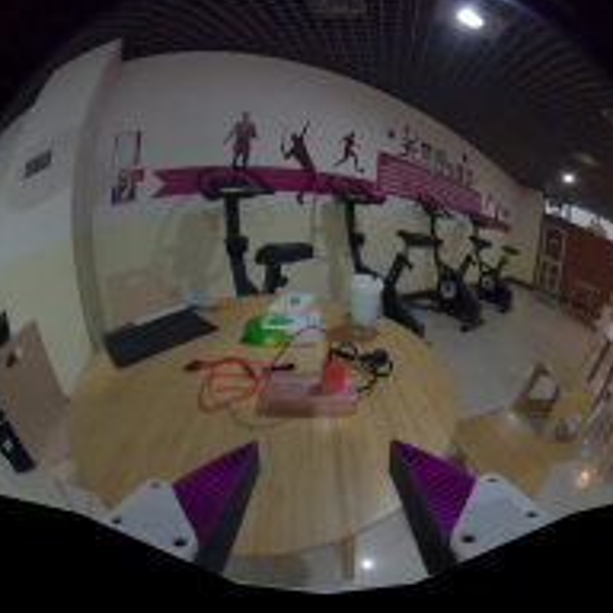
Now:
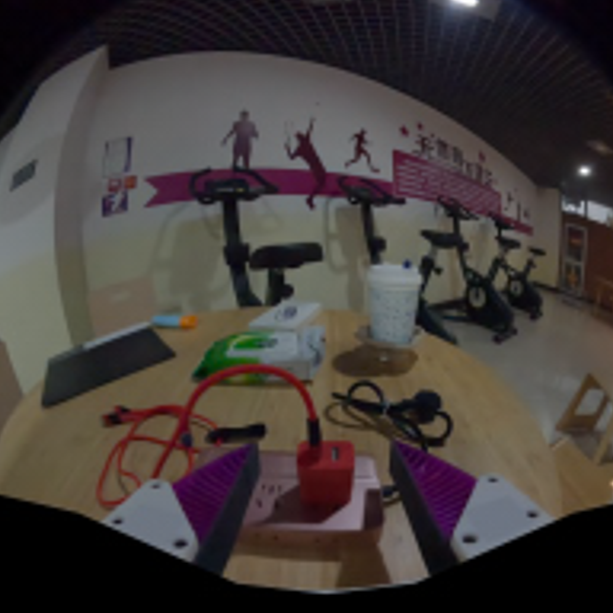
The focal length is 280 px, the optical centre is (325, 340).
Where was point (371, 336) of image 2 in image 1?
[350, 319]
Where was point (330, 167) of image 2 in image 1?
[320, 167]
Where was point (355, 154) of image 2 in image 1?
[344, 155]
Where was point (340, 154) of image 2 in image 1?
[329, 155]
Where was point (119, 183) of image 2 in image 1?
[128, 175]
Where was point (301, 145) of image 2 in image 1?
[295, 145]
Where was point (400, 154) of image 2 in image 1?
[385, 156]
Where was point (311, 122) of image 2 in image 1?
[305, 125]
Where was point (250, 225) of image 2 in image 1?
[247, 218]
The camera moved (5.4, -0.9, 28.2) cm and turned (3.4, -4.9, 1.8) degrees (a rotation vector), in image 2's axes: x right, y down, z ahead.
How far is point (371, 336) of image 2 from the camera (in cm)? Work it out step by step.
Match in image 1: (350, 319)
Lens distortion: small
Corrected for the turn = (350, 319) rotated by (-3.4, 4.9, -1.8) degrees = (374, 334)
Parallax in x = 374 - 371 = 3 px, too small to triangulate
Estimated depth ≈ 45.5 cm
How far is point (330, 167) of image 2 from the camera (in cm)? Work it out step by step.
Match in image 1: (320, 167)
Lens distortion: too large to triangulate
Estimated depth ≈ 200.4 cm
